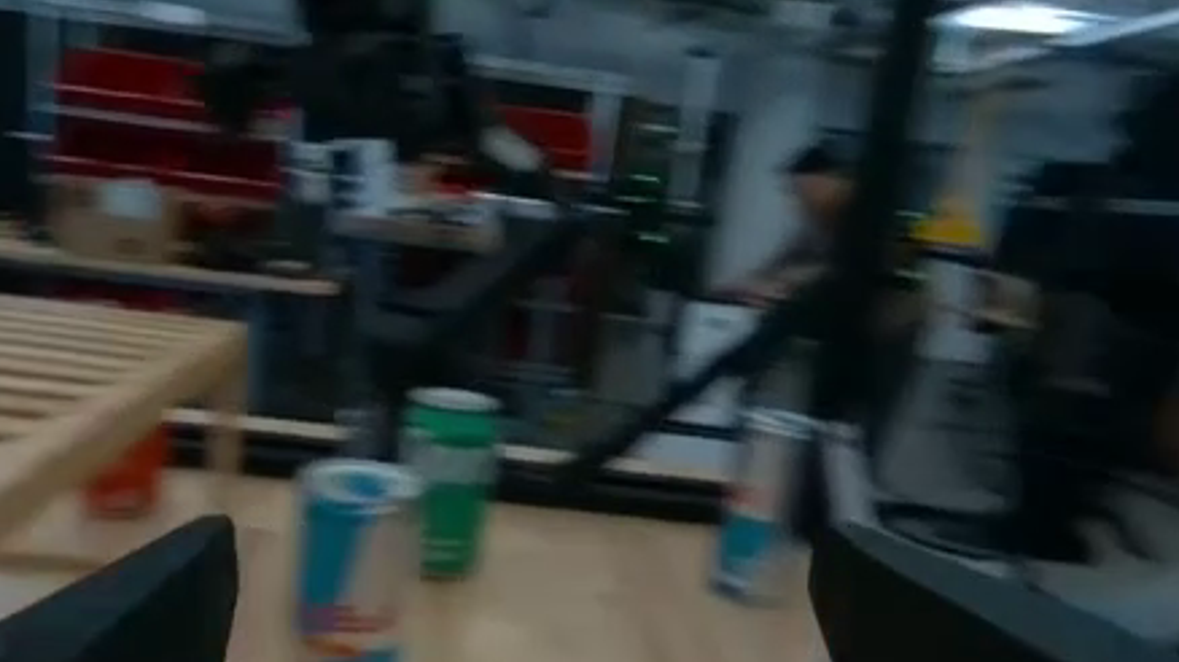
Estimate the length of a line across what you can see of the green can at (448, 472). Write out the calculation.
True size ≈ 13.1 cm
Edges: (443, 577), (452, 392)
Apparent size = √((452 - 443)² + (577 - 392)²) = 185 px
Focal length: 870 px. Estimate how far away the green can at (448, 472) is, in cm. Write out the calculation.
Distance = focal length × true size / apparent size = 870 × 13.1 / 185 = 61.6 cm
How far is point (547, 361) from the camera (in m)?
3.59
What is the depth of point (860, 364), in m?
0.76
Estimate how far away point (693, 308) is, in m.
3.68
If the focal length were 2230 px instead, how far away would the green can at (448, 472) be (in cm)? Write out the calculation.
Distance = focal length × true size / apparent size = 2230 × 13.1 / 185 = 157.9 cm
